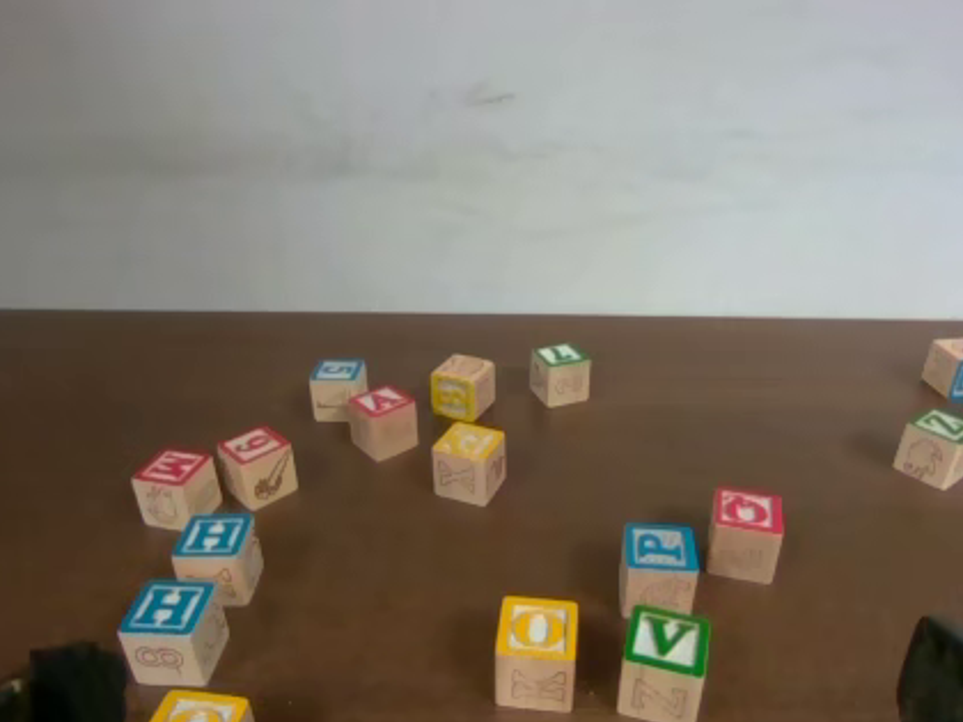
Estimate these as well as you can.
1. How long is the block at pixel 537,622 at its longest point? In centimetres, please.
Around 4 cm long.
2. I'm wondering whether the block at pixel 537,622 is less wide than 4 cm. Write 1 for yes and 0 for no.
1
